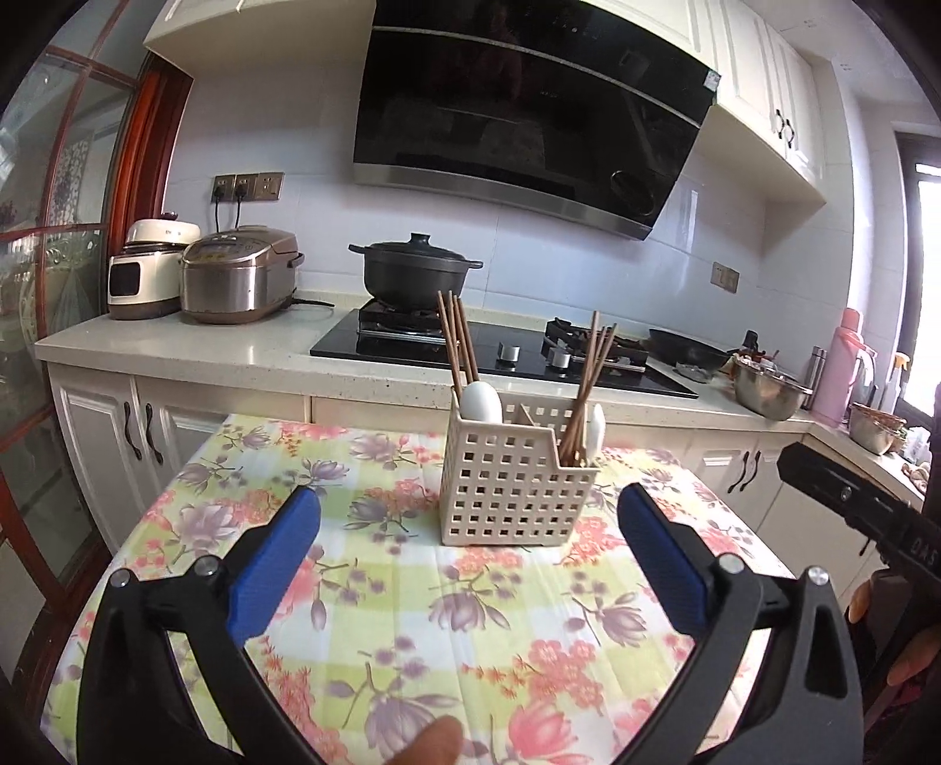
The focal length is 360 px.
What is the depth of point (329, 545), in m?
0.314
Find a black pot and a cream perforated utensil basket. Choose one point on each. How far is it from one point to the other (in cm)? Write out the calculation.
Black pot: at (403, 275), depth: about 67.5 cm
Cream perforated utensil basket: at (507, 489), depth: about 32.6 cm
Gap in the image plane: about 35.2 cm
Depth gap = 67.5 - 32.6 = 34.9 cm
Distance = sqrt(gap in the image plane^2 + depth gap^2) = sqrt(35.2^2 + 34.9^2) = 49.6 cm
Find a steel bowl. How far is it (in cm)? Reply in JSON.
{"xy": [772, 394], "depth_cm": 65.1}
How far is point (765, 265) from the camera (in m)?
1.126
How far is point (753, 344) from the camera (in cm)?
94.0
